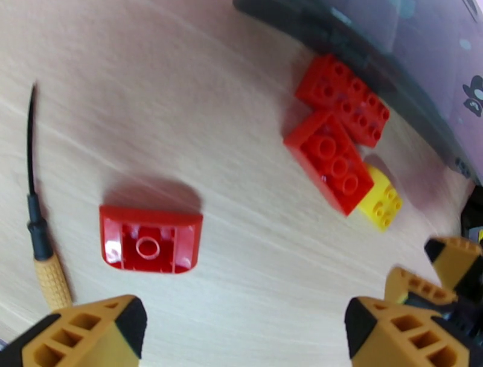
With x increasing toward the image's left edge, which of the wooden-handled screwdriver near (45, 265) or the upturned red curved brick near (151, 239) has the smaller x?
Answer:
the upturned red curved brick
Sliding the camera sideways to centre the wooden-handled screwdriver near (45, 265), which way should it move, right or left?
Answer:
left
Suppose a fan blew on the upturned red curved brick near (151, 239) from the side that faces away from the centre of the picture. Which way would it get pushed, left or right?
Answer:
right
